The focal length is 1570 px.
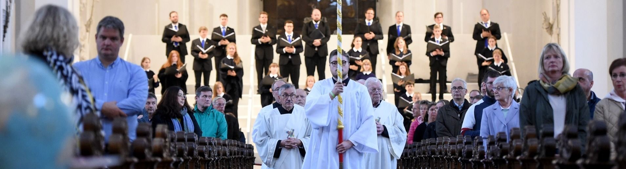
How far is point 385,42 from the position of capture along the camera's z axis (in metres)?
41.7

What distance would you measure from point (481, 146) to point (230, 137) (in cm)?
1125

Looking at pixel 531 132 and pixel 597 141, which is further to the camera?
pixel 531 132

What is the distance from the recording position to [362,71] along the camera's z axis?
31766 millimetres

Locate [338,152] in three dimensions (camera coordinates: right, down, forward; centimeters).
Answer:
(24, 63, 1465)

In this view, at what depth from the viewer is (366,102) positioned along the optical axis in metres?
15.1

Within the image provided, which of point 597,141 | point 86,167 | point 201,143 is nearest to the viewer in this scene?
point 86,167

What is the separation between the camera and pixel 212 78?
136 ft

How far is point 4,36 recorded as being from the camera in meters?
20.7

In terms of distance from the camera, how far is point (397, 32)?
36.1 metres

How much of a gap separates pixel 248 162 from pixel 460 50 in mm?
20470

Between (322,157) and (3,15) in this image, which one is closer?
(322,157)

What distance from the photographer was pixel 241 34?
4478cm

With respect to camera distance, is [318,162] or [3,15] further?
[3,15]

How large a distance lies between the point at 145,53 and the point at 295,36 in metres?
8.20

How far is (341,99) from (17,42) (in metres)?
7.70

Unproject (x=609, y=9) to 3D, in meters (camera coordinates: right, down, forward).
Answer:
(5.64, -1.44, 29.94)

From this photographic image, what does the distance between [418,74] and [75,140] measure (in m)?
37.3

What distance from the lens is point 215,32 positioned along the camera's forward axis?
34.9 meters

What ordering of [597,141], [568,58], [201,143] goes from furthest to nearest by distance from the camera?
1. [568,58]
2. [201,143]
3. [597,141]

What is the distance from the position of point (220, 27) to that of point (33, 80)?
103ft

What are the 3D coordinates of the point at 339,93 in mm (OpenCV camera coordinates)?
(231, 79, 13820)

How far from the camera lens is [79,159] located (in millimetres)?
4199
